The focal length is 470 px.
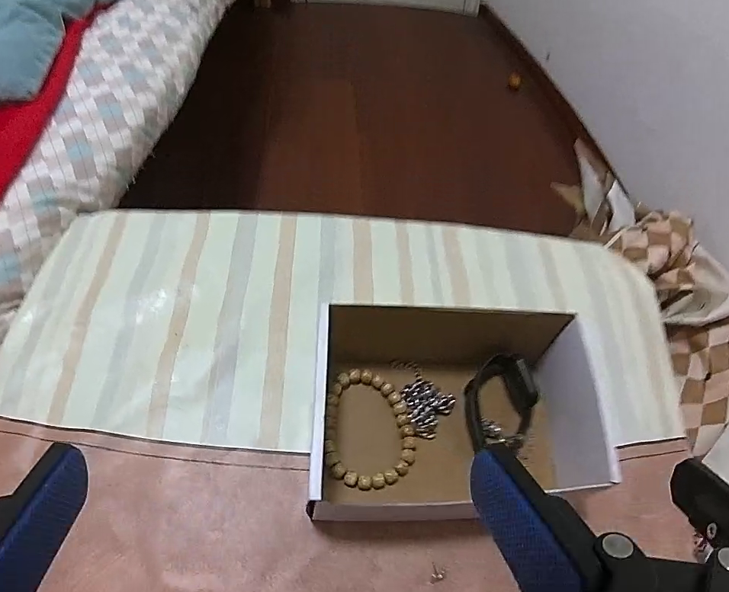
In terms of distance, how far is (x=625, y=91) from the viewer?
3.575ft

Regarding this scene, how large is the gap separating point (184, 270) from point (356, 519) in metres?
0.244

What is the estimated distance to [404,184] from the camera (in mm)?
1170

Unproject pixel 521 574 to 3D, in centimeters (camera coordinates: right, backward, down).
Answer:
(3.6, -8.3, 5.8)

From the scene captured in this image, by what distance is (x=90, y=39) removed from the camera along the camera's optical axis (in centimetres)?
57.0

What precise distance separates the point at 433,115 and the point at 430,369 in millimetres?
1226

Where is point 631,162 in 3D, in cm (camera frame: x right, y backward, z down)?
(76.2, -111.8, -36.6)

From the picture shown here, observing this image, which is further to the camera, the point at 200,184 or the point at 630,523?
the point at 200,184

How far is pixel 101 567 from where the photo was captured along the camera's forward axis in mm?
227

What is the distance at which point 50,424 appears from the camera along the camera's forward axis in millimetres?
277

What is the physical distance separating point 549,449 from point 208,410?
25.0 centimetres

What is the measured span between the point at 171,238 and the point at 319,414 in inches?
9.54

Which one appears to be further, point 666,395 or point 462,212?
point 462,212

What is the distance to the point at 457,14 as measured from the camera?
6.663 ft

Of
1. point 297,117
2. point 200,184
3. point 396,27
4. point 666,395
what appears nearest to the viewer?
point 666,395

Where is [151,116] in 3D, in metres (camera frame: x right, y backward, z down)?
(-0.274, -0.543, -0.244)

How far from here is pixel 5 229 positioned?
34.0 centimetres

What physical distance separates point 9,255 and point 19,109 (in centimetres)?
24.7

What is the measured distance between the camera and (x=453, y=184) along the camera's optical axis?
1196mm

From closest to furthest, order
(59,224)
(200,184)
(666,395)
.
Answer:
(666,395) → (59,224) → (200,184)

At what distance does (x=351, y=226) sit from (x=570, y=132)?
52.77 inches

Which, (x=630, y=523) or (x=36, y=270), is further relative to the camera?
(x=36, y=270)

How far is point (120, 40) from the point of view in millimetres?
586
